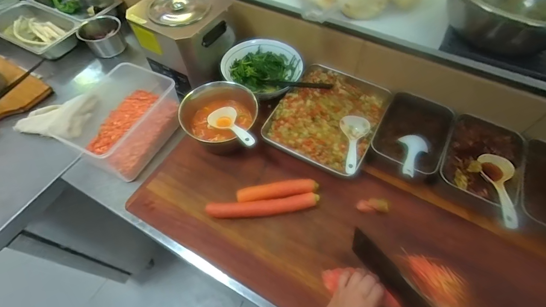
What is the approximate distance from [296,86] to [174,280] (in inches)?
37.61

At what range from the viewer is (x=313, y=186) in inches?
23.57

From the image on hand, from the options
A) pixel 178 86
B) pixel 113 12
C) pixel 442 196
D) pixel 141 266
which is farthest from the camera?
pixel 141 266

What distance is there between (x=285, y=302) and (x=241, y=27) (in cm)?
66.7

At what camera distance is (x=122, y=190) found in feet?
2.144

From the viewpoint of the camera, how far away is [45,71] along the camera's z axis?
2.886ft

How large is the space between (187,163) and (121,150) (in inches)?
6.01

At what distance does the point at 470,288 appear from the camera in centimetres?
48.2

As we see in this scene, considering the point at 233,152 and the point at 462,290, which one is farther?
the point at 233,152

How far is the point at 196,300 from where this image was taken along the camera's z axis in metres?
1.124

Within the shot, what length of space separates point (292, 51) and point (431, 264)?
570 millimetres

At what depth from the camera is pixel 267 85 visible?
2.511 ft

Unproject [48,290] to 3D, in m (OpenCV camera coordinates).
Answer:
(-0.905, 0.553, 1.138)

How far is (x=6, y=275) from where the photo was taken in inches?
44.97

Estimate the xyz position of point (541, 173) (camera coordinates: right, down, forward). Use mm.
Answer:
(496, 37, 520)

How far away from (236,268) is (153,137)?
1.176ft

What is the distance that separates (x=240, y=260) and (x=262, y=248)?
0.162 ft

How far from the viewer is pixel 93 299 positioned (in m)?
1.151

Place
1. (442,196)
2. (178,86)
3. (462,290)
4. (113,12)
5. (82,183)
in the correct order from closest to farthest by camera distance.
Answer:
(462,290)
(442,196)
(82,183)
(178,86)
(113,12)

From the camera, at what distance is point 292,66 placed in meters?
0.750

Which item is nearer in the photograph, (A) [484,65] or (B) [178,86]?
(A) [484,65]

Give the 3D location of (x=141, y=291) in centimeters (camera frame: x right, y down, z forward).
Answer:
(-54.7, 57.4, 117.0)

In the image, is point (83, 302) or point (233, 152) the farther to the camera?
point (83, 302)
